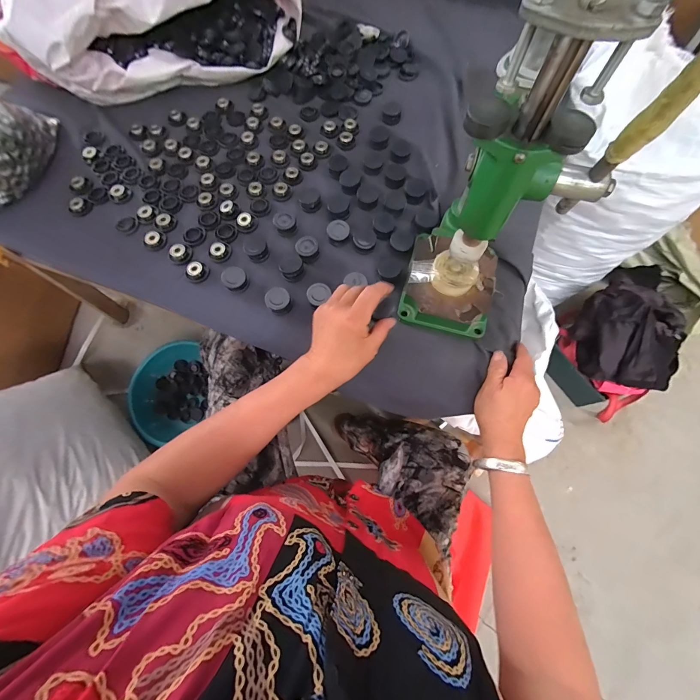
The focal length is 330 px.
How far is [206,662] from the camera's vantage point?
0.562 feet

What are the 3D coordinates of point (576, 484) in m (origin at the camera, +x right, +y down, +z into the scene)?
(0.563, 0.333, 0.817)

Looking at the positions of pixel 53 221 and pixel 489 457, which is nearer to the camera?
pixel 489 457

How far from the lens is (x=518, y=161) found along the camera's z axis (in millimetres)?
256

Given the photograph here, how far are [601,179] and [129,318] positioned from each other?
1.092 meters

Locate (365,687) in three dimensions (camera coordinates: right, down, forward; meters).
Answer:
(0.009, 0.196, 0.191)

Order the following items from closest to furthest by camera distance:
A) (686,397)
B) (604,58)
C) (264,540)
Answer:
1. (264,540)
2. (604,58)
3. (686,397)

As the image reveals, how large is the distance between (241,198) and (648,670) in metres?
1.247

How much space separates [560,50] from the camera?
0.206 metres

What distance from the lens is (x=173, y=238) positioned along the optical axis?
0.494m

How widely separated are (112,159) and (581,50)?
2.185 ft

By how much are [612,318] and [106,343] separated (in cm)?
130.7

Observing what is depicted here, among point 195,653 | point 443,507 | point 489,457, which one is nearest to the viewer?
point 195,653

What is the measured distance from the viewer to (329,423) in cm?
86.4

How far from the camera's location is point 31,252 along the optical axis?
0.632 metres

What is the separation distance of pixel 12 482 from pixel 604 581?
3.954 feet

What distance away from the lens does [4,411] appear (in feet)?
1.944

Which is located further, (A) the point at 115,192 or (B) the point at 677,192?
(B) the point at 677,192

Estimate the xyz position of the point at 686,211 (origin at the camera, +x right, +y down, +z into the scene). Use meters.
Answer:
(0.642, -0.264, 0.628)

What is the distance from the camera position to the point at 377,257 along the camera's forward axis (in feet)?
1.591

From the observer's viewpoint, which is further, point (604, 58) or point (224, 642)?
point (604, 58)

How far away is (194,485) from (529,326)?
0.721 meters

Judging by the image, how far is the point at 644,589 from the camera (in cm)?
75.4
